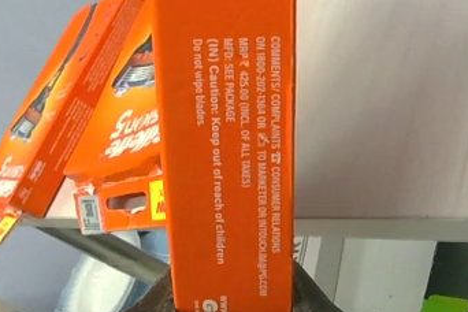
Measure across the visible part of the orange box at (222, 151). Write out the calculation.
Real size ≈ 2.2 cm
Endpoints: (163, 151), (292, 151)
Size in pixels = 292 − 163 = 129 px
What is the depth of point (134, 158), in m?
0.240
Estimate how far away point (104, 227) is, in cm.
27.3
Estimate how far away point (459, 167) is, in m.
0.149
